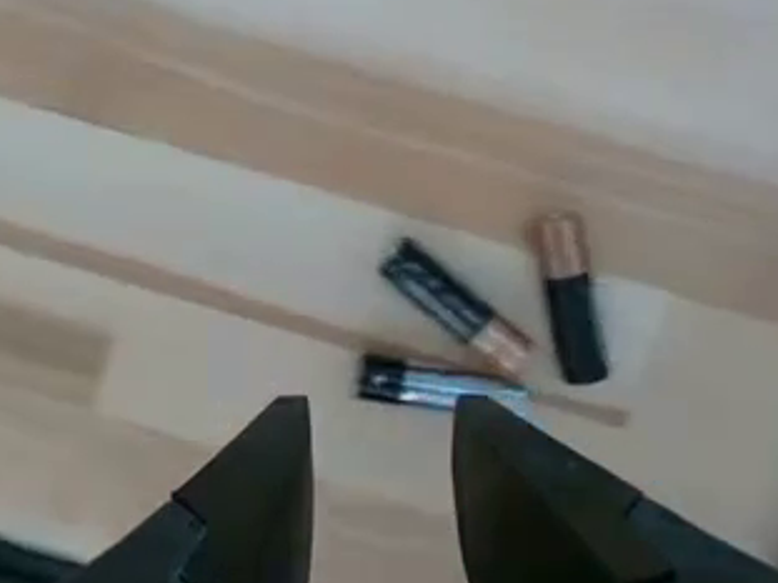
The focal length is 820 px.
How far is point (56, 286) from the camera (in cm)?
25.5
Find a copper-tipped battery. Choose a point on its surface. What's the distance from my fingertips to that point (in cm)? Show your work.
Where the fingertips would meet: at (377, 439), depth ~ 10.9 cm
Copper-tipped battery: at (556, 228), depth ~ 23.5 cm
Forward = object depth - fingertip depth = 23.5 - 10.9 = 12.6 cm
Right of the fingertips ~ 6.4 cm
Down from the fingertips ~ -3.9 cm
Straight-line distance = sqrt(forward**2 + right**2 + down**2) = sqrt(12.6**2 + 6.4**2 + (-3.9)**2) = 14.7 cm
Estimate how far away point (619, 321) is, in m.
0.24
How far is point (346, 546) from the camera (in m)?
0.27
